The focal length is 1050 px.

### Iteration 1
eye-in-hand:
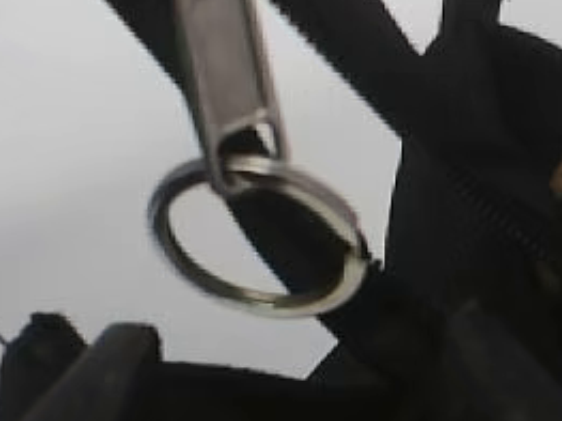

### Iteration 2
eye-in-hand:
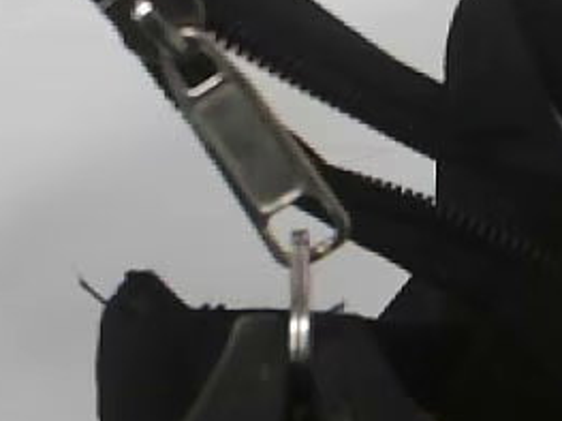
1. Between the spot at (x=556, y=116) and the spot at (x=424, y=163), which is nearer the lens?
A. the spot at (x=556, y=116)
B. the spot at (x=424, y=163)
A. the spot at (x=556, y=116)
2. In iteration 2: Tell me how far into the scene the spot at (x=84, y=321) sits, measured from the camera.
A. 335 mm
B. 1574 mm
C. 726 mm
A. 335 mm
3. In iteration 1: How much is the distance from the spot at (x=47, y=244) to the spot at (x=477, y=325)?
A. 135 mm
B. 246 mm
B. 246 mm
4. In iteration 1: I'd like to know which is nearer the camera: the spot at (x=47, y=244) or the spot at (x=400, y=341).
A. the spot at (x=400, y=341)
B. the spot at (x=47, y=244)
A. the spot at (x=400, y=341)
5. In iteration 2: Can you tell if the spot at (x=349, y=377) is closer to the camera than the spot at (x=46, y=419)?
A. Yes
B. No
A. Yes
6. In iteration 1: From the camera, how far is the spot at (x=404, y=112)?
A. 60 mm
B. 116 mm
B. 116 mm
